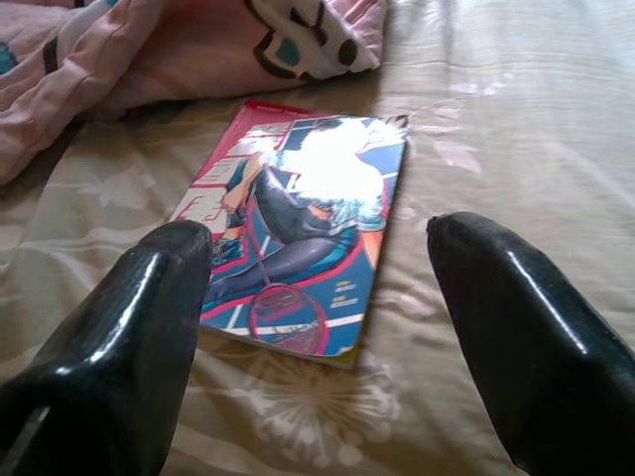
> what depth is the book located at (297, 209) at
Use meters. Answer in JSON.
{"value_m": 0.282}
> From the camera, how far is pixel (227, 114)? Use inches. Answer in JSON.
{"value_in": 13.9}
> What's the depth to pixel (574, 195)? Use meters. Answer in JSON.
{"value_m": 0.289}
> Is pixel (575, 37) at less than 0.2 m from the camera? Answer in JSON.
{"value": false}
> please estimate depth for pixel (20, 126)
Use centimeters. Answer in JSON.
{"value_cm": 30.1}
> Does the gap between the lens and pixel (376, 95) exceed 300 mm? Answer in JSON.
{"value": true}
